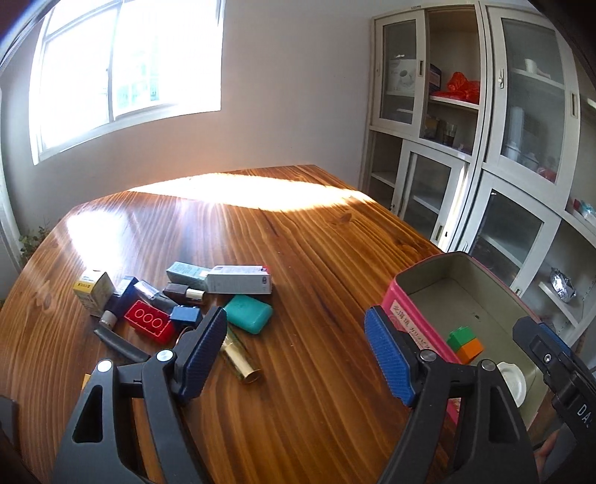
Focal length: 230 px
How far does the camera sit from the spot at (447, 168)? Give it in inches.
35.0 inches
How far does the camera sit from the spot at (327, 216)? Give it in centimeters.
47.5 centimeters
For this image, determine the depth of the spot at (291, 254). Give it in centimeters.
36.1 centimeters
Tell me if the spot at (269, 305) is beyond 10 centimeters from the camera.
Yes
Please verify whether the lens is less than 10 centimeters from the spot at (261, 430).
No
